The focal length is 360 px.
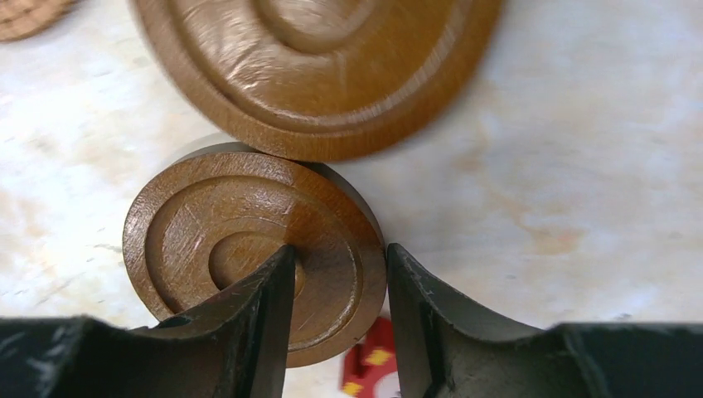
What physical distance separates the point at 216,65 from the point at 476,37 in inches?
3.34

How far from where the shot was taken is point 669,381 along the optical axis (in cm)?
3.1

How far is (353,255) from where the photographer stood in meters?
0.14

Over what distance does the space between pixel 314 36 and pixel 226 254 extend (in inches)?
3.61

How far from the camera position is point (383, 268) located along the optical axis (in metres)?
0.15

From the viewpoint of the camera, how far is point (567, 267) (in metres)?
0.15

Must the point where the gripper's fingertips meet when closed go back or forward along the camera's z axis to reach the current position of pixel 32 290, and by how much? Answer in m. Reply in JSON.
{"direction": "forward", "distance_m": 0.024}

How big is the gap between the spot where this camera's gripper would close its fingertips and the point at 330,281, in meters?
0.01

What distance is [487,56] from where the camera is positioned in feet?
0.38

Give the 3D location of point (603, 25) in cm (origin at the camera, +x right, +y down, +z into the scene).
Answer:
(7.9, -5.5, 11.1)

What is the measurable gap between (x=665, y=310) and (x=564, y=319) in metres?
0.04

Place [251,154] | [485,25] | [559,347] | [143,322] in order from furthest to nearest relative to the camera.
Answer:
1. [143,322]
2. [251,154]
3. [485,25]
4. [559,347]

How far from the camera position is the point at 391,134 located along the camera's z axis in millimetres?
122

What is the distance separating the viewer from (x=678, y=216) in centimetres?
14.0

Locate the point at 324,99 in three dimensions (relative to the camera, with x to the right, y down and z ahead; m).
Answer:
(-0.009, -0.034, 0.120)

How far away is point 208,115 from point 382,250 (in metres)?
0.08

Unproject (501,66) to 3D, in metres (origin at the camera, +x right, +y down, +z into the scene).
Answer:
(0.050, -0.045, 0.118)

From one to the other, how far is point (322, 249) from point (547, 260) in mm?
96

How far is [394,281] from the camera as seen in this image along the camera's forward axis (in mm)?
117

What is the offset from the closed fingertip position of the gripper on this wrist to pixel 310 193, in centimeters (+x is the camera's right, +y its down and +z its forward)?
(-1.2, -2.3, -1.4)

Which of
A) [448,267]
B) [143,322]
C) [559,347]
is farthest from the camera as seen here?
[143,322]

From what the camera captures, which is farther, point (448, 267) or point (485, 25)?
point (448, 267)

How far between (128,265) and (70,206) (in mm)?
35

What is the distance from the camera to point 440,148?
132 mm

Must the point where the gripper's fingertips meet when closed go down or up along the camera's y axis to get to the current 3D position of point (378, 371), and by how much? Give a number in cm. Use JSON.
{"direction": "down", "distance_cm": 5.6}

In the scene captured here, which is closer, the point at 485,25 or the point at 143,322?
the point at 485,25

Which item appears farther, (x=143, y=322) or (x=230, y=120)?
(x=143, y=322)
